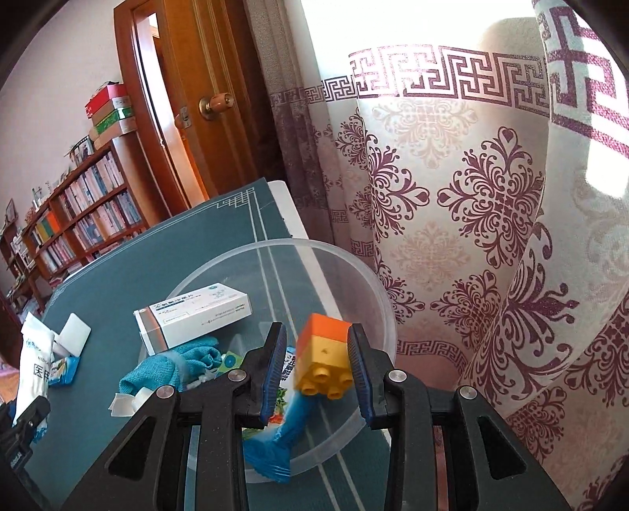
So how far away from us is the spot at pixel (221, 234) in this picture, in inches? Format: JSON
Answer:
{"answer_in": 14.5}
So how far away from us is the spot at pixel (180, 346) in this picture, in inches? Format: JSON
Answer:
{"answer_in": 6.4}
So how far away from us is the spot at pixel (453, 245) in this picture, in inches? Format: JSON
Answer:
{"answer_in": 9.2}
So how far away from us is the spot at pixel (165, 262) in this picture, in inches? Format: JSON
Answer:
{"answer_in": 13.7}
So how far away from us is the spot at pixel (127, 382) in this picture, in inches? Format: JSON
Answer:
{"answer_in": 4.3}
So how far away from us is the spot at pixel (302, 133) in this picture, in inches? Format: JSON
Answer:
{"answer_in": 27.9}
